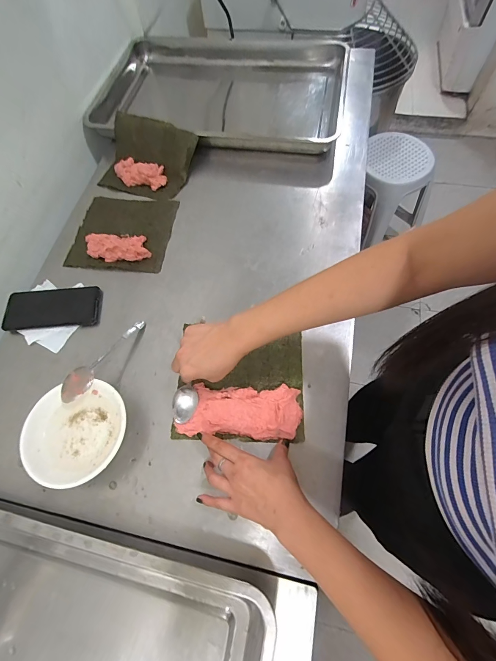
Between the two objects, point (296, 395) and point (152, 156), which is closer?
point (296, 395)

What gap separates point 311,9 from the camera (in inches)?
37.66

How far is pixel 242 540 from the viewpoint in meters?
0.41

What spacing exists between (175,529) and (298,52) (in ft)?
3.59

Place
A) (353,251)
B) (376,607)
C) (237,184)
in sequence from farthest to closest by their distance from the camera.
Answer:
(237,184), (353,251), (376,607)

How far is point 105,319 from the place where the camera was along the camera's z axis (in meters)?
0.56

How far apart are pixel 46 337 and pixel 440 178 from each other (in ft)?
6.50

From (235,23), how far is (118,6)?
0.41m

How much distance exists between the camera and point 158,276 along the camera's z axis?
23.60 inches

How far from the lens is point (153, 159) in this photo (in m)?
0.73

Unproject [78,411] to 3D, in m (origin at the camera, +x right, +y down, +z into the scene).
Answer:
(-0.261, 0.126, 0.482)

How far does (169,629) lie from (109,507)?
6.39 inches

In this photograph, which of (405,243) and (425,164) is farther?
(425,164)

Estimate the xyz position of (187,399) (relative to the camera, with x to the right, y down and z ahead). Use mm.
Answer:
(-86, 99, 448)

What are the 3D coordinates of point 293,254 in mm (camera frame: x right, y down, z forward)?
(88, -144, 598)

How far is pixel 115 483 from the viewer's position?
0.45 meters

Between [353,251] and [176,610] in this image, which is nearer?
[176,610]

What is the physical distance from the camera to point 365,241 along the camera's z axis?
1.37m

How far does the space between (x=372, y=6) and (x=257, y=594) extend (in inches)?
63.78

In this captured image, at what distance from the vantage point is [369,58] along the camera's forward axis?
33.82 inches

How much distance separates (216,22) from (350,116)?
677mm

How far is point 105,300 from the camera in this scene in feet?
1.90

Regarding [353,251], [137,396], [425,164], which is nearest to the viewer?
[137,396]
